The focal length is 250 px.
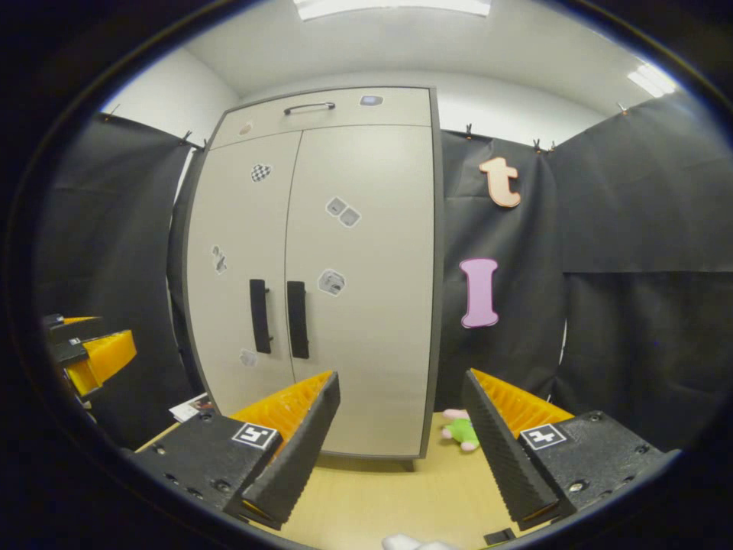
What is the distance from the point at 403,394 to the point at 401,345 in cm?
12.0

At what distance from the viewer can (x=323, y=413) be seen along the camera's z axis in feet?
0.368

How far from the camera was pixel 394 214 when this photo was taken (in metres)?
0.407

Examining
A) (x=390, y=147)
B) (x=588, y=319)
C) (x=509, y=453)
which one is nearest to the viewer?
(x=509, y=453)

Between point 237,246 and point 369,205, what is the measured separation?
27.2 centimetres

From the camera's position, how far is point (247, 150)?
427 mm

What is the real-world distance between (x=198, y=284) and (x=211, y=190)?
9.03 inches

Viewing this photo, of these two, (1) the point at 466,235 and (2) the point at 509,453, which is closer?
(2) the point at 509,453

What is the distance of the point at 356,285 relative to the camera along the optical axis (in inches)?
16.36

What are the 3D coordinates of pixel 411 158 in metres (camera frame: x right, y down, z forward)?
(0.077, -0.246, 0.401)

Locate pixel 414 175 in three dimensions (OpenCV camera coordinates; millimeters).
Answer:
(81, -205, 402)

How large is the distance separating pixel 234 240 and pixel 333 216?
21.2cm

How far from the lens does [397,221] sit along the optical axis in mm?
407

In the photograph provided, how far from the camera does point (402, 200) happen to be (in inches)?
15.96

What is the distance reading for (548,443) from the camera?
0.048 metres

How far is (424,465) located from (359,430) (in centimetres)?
35.2

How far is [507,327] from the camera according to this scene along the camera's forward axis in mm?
1259

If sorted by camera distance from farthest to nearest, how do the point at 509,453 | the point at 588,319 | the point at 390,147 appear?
the point at 588,319
the point at 390,147
the point at 509,453

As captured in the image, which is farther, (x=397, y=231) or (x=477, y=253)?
(x=477, y=253)

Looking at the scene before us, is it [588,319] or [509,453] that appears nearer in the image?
[509,453]

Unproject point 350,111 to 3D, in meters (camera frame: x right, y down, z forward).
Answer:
(-0.048, -0.390, 0.407)

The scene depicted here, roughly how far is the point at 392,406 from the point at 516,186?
152.2 cm

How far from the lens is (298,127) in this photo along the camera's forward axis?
1.366ft
